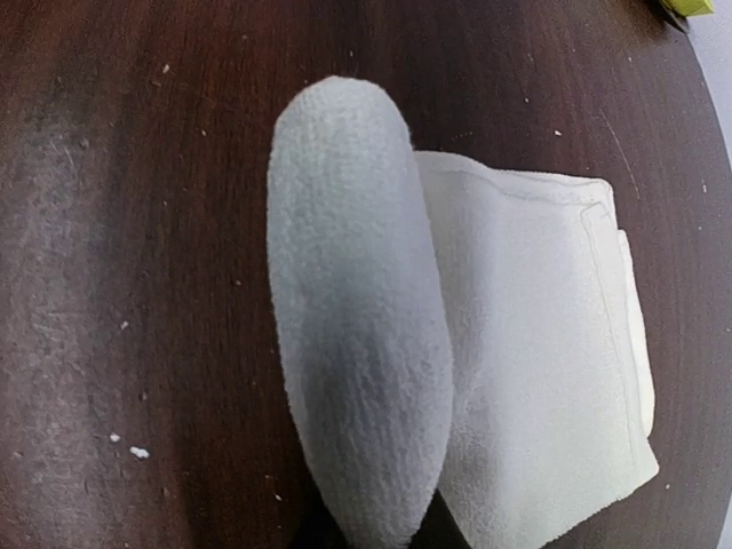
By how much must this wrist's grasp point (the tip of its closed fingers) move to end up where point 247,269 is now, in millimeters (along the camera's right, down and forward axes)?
(-33, -55, 2)

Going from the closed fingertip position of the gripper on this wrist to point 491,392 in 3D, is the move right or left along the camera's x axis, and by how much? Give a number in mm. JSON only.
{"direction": "right", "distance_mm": 35}

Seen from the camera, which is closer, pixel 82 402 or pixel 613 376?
pixel 82 402

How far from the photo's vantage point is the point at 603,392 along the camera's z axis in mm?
134

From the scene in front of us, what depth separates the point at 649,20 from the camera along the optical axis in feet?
0.88

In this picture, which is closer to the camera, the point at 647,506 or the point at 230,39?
the point at 230,39

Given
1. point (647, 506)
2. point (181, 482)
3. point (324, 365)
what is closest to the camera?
point (324, 365)

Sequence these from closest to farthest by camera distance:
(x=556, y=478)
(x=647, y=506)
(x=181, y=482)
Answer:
(x=181, y=482) → (x=556, y=478) → (x=647, y=506)

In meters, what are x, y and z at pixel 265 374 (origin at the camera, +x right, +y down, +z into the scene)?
(-0.027, 0.026, 0.093)

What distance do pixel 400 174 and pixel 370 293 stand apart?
0.02 meters

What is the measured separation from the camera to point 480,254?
115mm

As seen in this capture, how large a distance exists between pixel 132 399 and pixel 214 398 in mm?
21

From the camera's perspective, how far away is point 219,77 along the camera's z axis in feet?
0.31

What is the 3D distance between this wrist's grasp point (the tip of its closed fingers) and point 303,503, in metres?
0.02

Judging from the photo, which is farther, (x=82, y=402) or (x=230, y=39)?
(x=230, y=39)

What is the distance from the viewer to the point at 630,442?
0.14m

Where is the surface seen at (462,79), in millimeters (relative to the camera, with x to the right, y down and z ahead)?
(34, -73, 132)

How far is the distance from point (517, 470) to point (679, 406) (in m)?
0.19

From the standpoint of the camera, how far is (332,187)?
2.30 inches

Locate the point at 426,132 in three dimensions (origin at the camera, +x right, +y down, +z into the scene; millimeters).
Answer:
(18, -46, 121)

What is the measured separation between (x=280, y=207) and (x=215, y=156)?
0.04 meters

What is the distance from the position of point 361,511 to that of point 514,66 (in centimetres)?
17.1

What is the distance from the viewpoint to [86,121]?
77mm

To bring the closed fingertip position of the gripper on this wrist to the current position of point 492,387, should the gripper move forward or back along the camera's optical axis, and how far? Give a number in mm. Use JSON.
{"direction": "forward", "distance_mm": 19}

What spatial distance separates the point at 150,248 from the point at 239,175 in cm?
3.0

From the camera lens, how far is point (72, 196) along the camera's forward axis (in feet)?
0.25

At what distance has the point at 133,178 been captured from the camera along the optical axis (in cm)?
8.3
